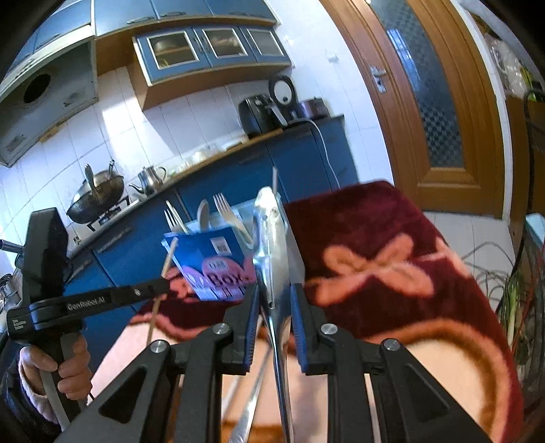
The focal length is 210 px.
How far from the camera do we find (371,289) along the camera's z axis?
8.30 inches

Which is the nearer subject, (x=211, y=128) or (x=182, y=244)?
(x=182, y=244)

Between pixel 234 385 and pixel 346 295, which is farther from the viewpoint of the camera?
pixel 346 295

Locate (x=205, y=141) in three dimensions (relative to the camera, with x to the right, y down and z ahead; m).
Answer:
(-0.442, -0.618, 1.213)

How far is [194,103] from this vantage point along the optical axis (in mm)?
1112

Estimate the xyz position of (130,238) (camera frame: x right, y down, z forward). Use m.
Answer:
(-0.488, 0.006, 0.594)

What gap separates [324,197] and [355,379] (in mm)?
493

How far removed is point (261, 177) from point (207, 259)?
72.0 centimetres

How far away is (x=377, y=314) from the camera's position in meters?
0.181

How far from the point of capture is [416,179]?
3.695 feet

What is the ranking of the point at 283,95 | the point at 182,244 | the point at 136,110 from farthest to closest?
the point at 283,95
the point at 136,110
the point at 182,244

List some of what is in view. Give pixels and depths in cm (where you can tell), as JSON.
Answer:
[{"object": "pale wooden chopstick", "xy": [169, 254]}, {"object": "blue box", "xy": [211, 252], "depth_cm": 25.8}]

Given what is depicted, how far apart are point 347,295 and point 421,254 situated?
128mm

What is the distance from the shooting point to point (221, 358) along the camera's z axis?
0.065m

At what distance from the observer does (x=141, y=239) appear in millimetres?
620

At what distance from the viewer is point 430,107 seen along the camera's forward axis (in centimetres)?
79.1

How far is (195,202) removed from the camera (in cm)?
74.0

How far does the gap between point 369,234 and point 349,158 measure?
4.274 ft
